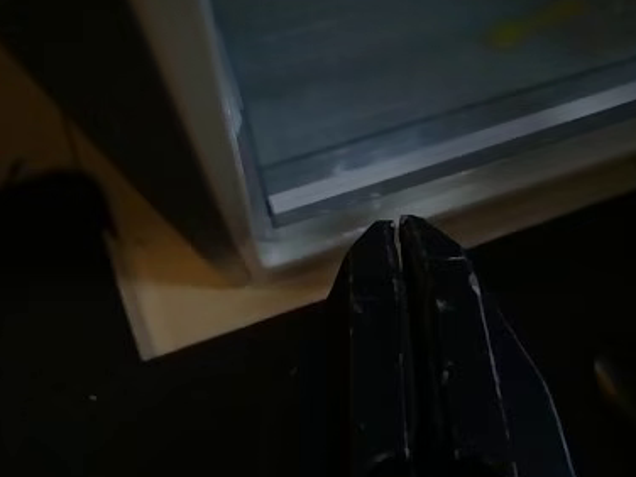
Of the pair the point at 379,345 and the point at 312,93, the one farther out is the point at 312,93.
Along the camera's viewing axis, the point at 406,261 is 9 centimeters out.
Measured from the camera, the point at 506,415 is 7 centimeters away.
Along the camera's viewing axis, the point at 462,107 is 46 centimeters out.
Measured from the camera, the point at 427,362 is 8 centimeters away.
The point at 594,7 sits 47 centimeters from the camera.
